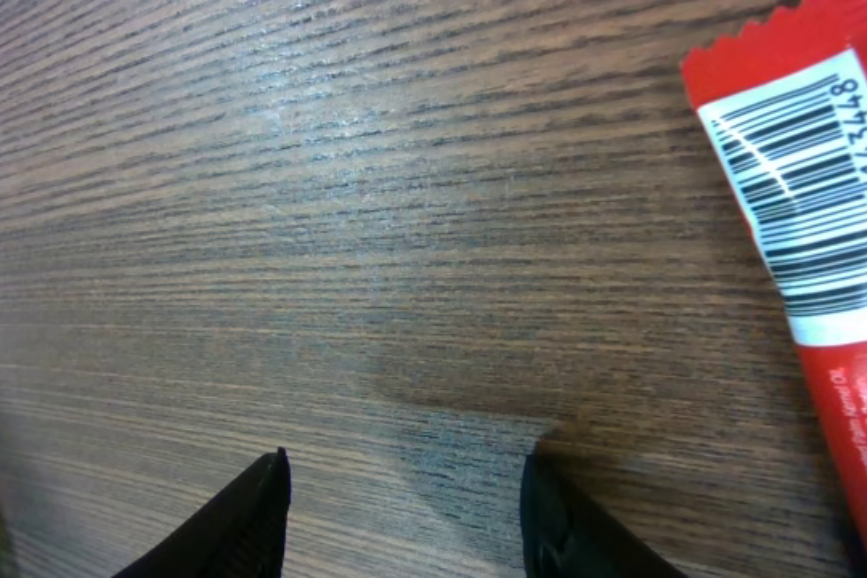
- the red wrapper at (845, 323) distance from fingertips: 0.069 metres
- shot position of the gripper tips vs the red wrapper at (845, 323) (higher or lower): lower
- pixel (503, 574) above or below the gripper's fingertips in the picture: below
